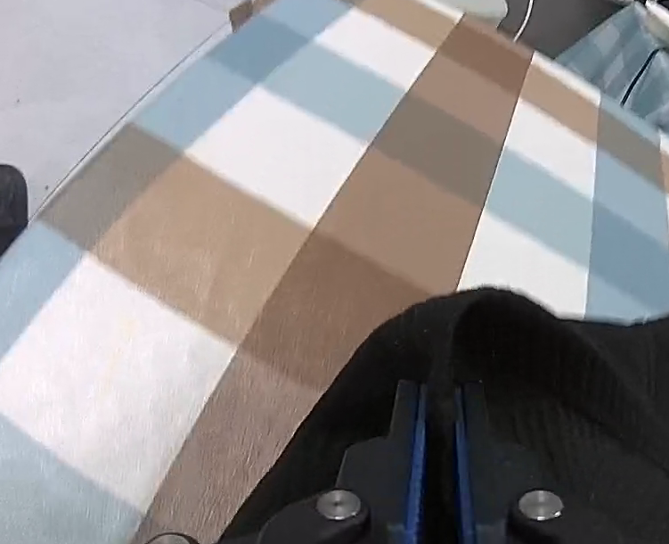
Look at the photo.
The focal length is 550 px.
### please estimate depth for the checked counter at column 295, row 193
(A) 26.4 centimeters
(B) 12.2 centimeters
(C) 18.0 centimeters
(A) 26.4 centimeters

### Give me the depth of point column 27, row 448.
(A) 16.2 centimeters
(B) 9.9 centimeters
(A) 16.2 centimeters

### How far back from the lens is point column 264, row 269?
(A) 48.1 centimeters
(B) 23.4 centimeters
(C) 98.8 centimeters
(B) 23.4 centimeters

